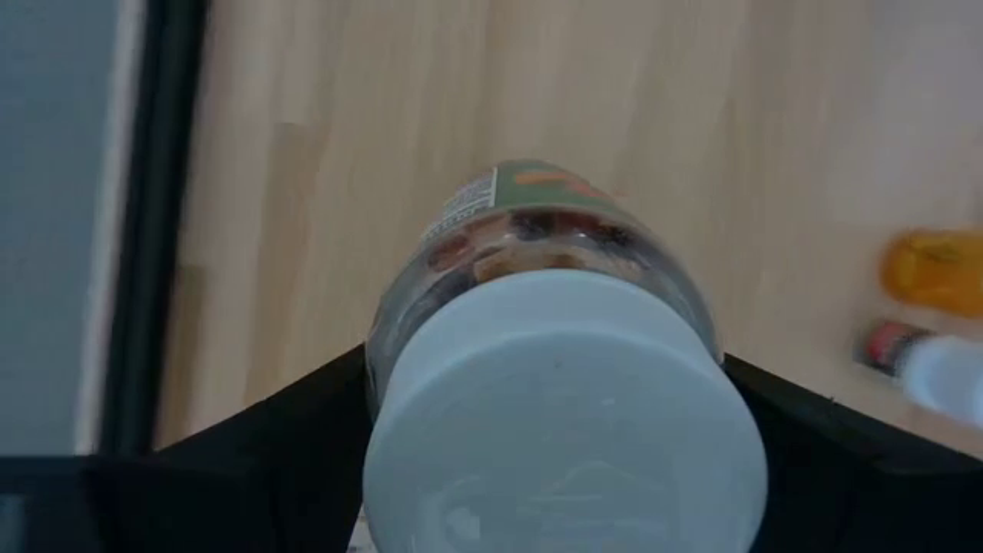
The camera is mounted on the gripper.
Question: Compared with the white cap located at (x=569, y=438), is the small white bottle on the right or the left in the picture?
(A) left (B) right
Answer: B

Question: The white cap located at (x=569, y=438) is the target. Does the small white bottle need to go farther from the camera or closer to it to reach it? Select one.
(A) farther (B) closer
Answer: B

